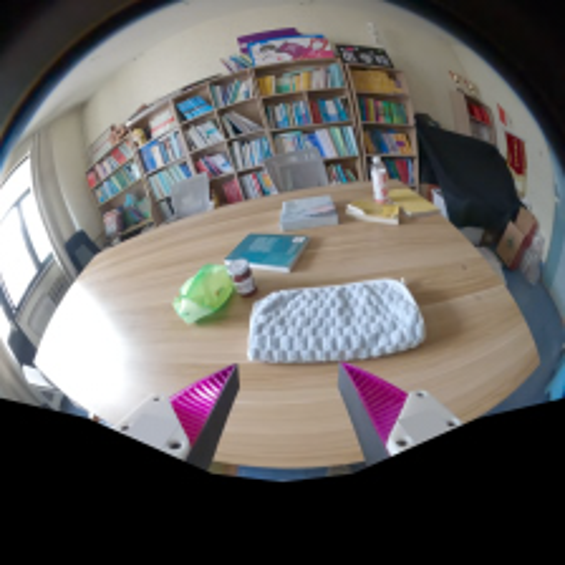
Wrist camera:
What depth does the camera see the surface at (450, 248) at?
0.54 m
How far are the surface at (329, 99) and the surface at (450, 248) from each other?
1.81 m
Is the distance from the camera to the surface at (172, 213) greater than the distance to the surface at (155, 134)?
Yep
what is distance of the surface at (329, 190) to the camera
1.08 m
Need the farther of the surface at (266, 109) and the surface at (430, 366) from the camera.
The surface at (266, 109)
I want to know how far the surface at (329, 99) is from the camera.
1.45 m
